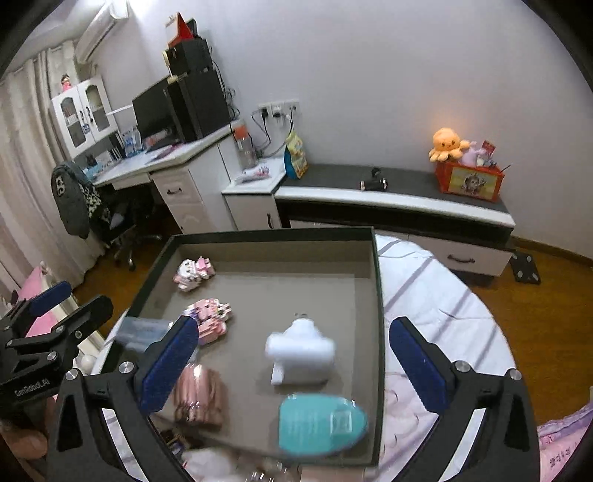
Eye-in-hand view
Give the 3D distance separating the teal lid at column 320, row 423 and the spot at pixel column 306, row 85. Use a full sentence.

A string stretched from the teal lid at column 320, row 423 to the spot at pixel column 306, row 85 would measure 126.5 centimeters.

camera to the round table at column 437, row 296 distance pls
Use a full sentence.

The round table at column 437, row 296 lies at roughly 22.1 centimeters from the camera.

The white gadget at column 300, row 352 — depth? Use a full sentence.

In camera coordinates, the white gadget at column 300, row 352 has a depth of 16.4 centimeters.

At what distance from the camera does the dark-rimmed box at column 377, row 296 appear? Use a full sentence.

The camera is separated from the dark-rimmed box at column 377, row 296 by 19.4 centimeters.

